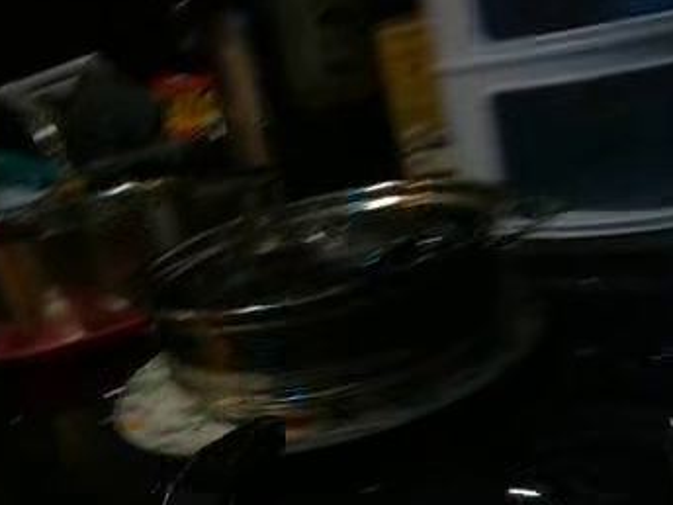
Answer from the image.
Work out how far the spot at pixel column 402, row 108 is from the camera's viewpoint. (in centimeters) The camera is 76.3 centimeters from the spot at pixel column 402, row 108.
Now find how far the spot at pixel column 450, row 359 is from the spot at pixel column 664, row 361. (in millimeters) Estimated: 83 millimeters.
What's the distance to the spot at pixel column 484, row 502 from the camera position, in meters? I'd say 0.237 meters.
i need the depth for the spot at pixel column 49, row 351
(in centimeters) It's 45.3 centimeters away.
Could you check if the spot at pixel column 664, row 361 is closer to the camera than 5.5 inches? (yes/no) no
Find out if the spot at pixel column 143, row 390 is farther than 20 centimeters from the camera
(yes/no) yes
